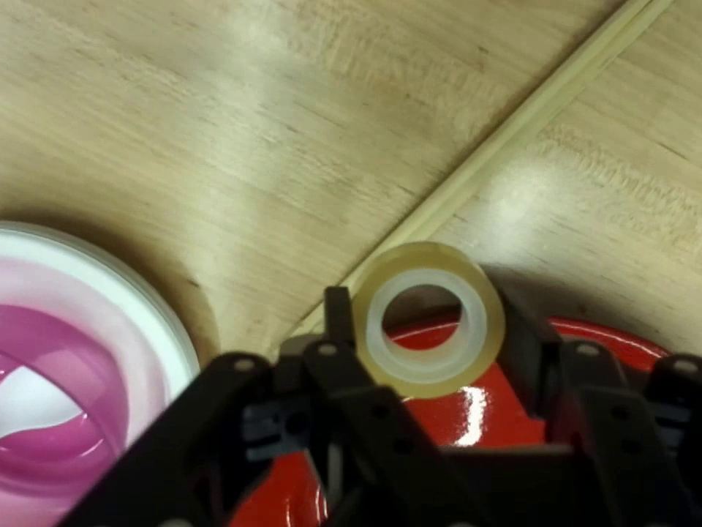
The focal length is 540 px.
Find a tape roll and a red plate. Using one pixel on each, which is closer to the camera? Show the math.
Tape roll: pixel (433, 372), depth ~ 16.7 cm
Red plate: pixel (475, 418), depth ~ 25.9 cm
Compare the depths: 16.7 < 25.9
Answer: tape roll
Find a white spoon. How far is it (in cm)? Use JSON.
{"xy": [26, 405], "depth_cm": 23.7}
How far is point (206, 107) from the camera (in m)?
0.212
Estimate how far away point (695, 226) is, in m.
0.225
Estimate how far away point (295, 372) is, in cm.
12.3
